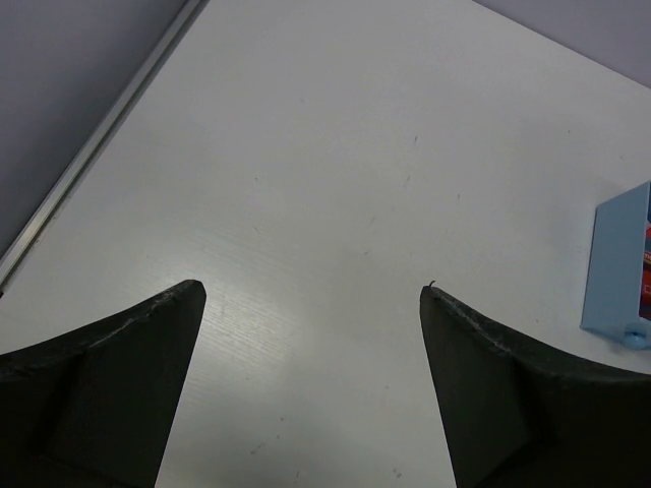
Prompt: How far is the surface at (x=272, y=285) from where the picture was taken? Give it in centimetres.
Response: The surface at (x=272, y=285) sits about 39.4 centimetres away.

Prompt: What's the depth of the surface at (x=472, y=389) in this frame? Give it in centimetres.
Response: The depth is 9.6 centimetres.

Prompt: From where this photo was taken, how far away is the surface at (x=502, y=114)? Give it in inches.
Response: It's 20.3 inches away.

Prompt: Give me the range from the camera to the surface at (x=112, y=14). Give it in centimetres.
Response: The camera is 42.9 centimetres from the surface at (x=112, y=14).

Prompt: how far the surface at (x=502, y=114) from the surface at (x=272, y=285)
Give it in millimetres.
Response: Somewhere around 372 millimetres.

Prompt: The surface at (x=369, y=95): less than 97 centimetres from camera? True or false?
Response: true

